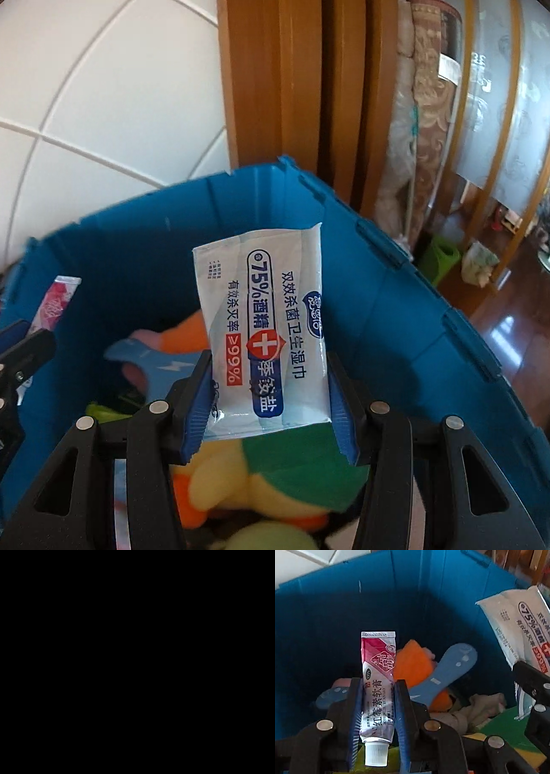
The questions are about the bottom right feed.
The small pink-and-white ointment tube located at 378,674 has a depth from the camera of 13 centimetres.
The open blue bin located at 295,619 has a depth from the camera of 29 centimetres.
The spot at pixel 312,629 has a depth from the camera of 32 centimetres.
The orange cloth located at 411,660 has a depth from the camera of 33 centimetres.
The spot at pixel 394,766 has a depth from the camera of 21 centimetres.
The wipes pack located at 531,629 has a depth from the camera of 16 centimetres.
